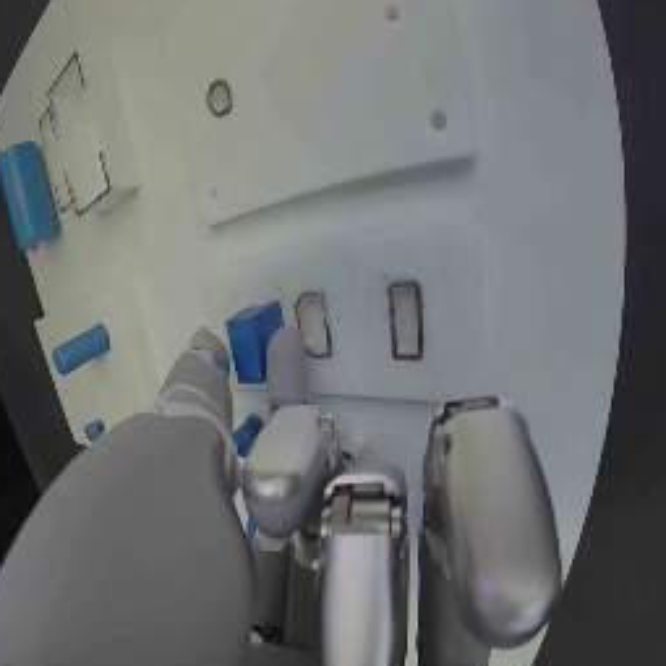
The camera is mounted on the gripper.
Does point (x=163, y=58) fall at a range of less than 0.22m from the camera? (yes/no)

yes

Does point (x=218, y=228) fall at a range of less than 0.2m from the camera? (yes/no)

yes

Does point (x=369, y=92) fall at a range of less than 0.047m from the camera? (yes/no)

no

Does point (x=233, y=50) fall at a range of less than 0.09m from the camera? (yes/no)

no

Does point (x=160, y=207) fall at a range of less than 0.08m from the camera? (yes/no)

no

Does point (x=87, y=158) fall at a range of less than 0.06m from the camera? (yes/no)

no

